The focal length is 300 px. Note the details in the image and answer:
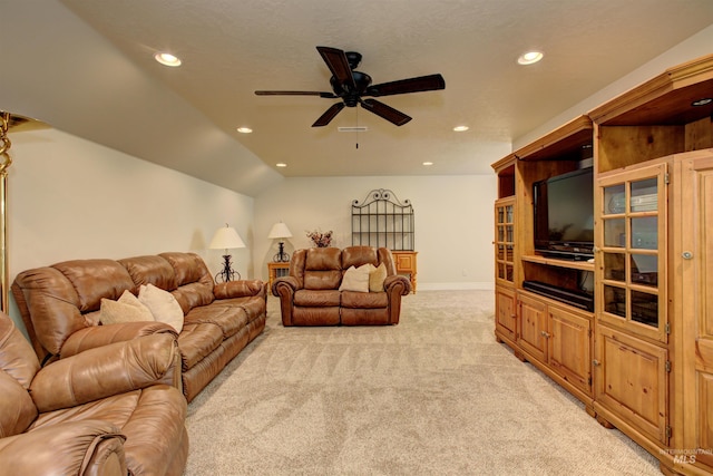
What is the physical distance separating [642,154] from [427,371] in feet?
7.56

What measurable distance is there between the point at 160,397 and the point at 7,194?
170 cm

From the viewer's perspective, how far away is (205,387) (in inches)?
98.7

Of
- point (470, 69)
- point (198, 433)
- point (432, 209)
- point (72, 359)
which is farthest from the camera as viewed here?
point (432, 209)

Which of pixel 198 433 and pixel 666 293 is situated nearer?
pixel 666 293

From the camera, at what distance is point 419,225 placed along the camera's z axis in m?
6.78

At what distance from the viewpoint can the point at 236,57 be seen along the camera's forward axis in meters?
2.19

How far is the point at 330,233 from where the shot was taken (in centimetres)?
665

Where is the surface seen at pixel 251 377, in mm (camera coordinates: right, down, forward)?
(-928, 1228, 2676)

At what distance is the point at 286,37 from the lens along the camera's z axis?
1.96m

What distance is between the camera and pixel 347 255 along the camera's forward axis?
476 centimetres

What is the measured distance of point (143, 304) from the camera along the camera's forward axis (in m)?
2.44

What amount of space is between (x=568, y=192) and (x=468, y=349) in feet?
5.99

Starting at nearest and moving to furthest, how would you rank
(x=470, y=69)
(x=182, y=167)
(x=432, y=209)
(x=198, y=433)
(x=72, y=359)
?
1. (x=72, y=359)
2. (x=198, y=433)
3. (x=470, y=69)
4. (x=182, y=167)
5. (x=432, y=209)

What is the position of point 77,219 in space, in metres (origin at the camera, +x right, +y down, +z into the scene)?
(-2.41, -0.16, 2.62)

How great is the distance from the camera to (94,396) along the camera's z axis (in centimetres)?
149

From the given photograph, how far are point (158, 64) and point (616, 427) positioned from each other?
4000mm

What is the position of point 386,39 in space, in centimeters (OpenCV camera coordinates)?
(19, -131, 200)

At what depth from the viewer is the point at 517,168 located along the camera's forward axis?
3.06 meters

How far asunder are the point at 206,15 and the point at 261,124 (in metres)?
1.80

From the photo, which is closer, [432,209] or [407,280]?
[407,280]

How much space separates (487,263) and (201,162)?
5890 mm

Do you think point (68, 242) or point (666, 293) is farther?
point (68, 242)
